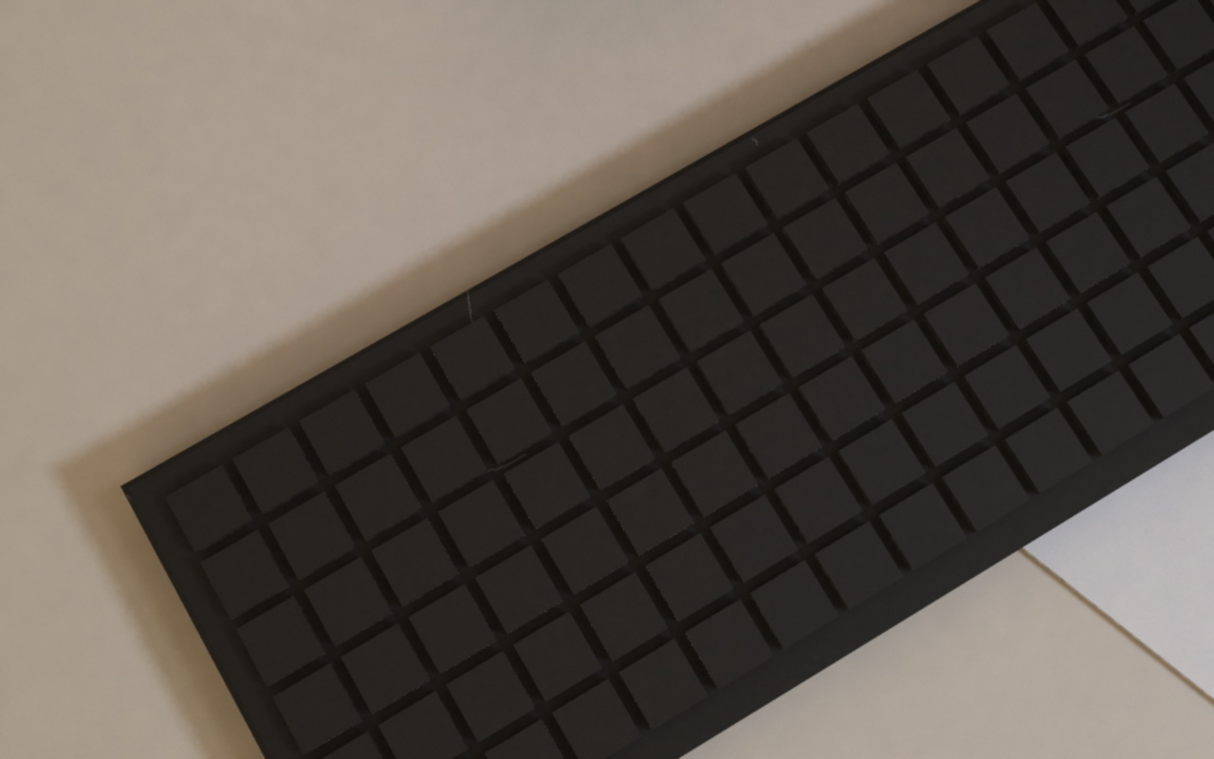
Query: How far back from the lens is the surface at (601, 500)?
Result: The surface at (601, 500) sits about 37.3 cm away.
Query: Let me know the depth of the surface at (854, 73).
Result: Roughly 39.7 cm from the viewpoint.
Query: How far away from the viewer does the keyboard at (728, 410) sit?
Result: Its depth is about 37.5 cm.
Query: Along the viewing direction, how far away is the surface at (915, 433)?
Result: 37.4 cm.
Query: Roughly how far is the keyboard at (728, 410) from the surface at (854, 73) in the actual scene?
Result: That's roughly 10.0 cm.
